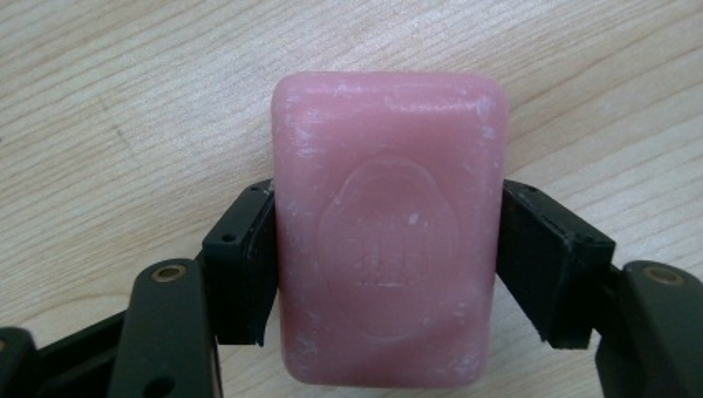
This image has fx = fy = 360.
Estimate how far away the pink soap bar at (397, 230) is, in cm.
7.9
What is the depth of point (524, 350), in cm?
11.9
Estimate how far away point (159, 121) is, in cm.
10.9
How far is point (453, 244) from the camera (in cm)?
7.7
